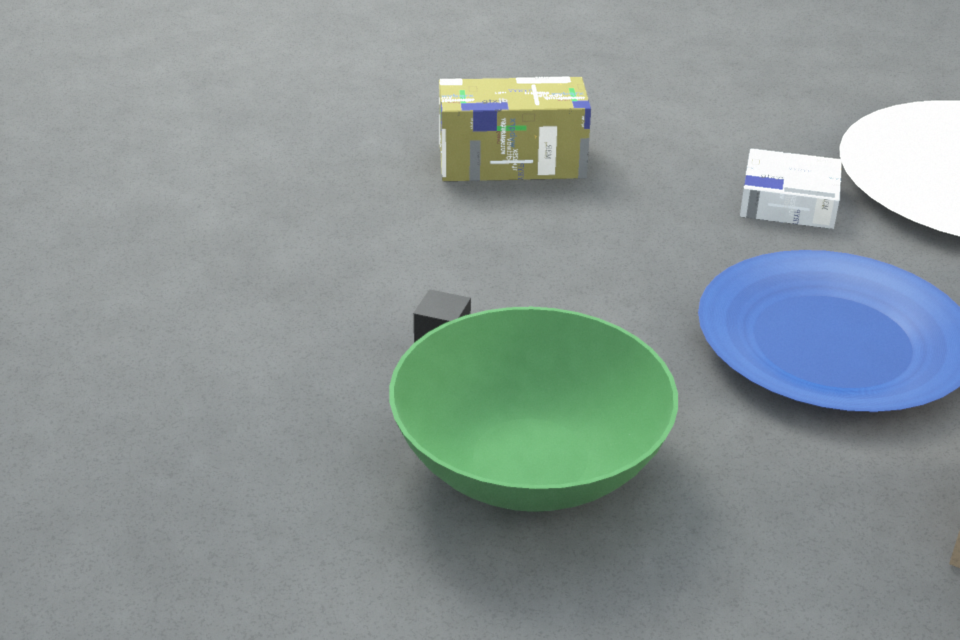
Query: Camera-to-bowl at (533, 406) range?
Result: 909 mm
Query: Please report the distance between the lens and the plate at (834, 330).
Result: 988 mm
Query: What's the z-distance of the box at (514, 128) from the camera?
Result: 1146 mm
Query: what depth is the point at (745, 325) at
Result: 988 mm
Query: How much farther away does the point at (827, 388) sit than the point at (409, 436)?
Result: 127 mm
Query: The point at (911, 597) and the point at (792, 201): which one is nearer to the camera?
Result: the point at (911, 597)
